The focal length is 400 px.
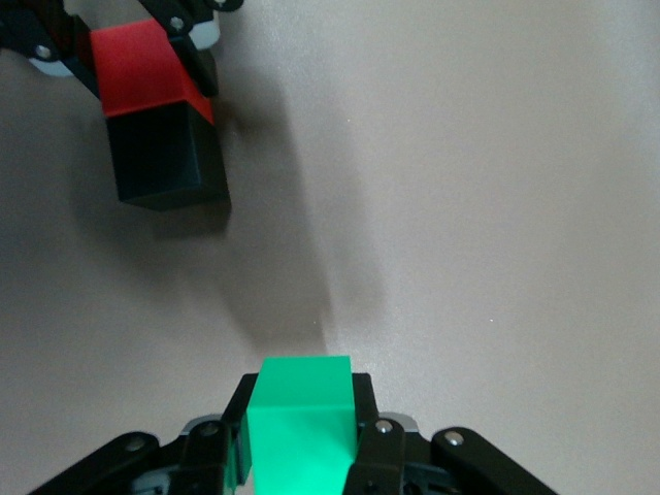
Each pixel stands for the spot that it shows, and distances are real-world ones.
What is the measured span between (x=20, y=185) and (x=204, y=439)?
166 mm

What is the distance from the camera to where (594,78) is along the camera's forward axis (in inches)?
8.52

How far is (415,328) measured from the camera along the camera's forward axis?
0.214m

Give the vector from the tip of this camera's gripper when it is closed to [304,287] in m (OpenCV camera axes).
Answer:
(-0.004, -0.040, 0.043)

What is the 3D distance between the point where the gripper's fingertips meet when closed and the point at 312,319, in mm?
50

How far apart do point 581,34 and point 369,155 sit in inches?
5.29

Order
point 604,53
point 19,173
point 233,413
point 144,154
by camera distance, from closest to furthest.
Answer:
point 233,413 → point 144,154 → point 19,173 → point 604,53

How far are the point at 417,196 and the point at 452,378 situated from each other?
0.331 feet

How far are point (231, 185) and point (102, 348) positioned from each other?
10.4cm

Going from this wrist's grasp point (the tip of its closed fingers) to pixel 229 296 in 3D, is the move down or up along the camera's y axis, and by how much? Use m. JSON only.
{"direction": "up", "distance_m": 0.036}

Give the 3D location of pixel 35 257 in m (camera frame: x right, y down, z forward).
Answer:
(-0.147, 0.004, 0.195)

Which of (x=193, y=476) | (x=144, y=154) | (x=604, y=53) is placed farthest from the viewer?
(x=604, y=53)

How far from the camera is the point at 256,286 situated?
8.05 inches

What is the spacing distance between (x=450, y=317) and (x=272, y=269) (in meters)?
0.098

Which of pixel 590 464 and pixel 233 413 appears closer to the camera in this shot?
pixel 233 413

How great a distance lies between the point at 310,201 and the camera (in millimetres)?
206

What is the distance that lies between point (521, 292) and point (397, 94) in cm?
12.6

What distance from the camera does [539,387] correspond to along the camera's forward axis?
0.221m

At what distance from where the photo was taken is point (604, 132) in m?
0.218

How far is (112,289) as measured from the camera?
0.651 feet

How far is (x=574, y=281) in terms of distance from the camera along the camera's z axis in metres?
0.220

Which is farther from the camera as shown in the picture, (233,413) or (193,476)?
(233,413)

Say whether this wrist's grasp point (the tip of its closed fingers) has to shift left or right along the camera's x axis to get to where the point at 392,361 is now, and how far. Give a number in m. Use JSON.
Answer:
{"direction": "right", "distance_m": 0.043}

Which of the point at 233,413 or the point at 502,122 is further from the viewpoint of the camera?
the point at 502,122

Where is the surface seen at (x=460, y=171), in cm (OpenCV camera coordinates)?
(6.8, -4.1, 21.3)

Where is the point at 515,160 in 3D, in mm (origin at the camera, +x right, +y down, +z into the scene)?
(99, -48, 215)

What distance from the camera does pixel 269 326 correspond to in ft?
0.674
